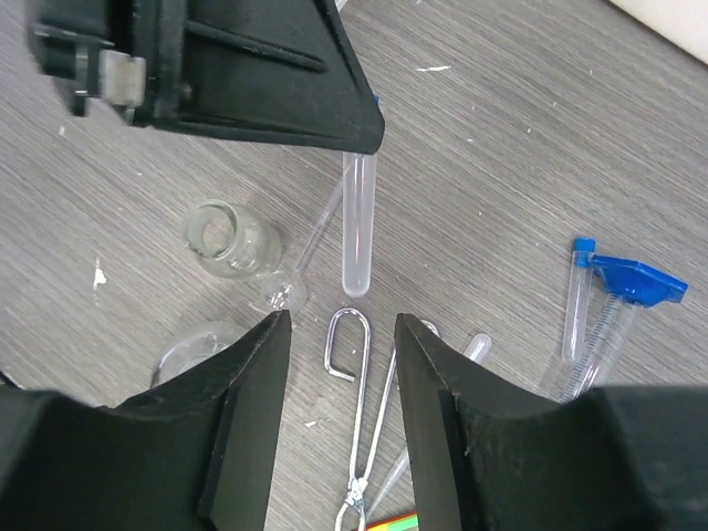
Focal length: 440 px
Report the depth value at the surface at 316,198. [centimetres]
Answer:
31.6
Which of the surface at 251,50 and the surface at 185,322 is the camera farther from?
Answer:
surface at 185,322
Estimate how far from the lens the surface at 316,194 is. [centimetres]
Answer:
31.7
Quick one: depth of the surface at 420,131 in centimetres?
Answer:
31.6
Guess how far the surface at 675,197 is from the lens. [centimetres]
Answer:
29.7
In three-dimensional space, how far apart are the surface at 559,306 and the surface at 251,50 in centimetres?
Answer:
26.1
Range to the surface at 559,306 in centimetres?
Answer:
29.5
